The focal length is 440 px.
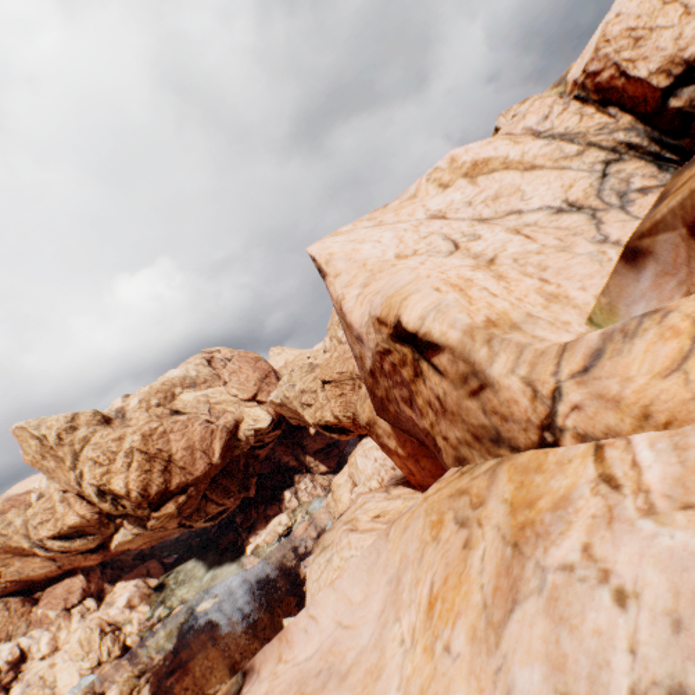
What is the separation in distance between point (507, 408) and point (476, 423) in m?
1.08

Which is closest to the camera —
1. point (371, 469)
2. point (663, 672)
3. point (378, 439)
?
point (663, 672)

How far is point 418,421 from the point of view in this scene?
438 inches

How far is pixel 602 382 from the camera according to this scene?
6388 millimetres

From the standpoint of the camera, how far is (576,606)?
15.0 feet

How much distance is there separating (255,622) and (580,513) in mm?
68281

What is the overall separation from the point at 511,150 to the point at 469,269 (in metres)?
8.58

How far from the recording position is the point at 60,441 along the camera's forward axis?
252 feet

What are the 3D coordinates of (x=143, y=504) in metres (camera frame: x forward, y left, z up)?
(74.74, 32.99, -25.68)

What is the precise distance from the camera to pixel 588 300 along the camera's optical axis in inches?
390

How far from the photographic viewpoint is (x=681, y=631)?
3629 millimetres

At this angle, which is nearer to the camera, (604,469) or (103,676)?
(604,469)

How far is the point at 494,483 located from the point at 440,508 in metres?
1.19

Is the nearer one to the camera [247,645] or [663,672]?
[663,672]

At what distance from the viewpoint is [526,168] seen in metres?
16.7

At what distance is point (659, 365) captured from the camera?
5897 millimetres

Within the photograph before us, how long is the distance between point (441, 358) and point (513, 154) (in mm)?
12267

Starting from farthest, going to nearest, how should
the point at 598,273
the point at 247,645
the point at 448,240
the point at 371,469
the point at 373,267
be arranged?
1. the point at 371,469
2. the point at 247,645
3. the point at 448,240
4. the point at 373,267
5. the point at 598,273

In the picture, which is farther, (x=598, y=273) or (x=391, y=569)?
(x=598, y=273)

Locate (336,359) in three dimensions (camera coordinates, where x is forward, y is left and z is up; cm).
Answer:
(7289, 148, -203)

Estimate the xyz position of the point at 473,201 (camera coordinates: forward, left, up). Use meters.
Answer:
(16.45, -4.80, 5.46)

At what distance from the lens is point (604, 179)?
15529 millimetres

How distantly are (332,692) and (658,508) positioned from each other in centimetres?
537
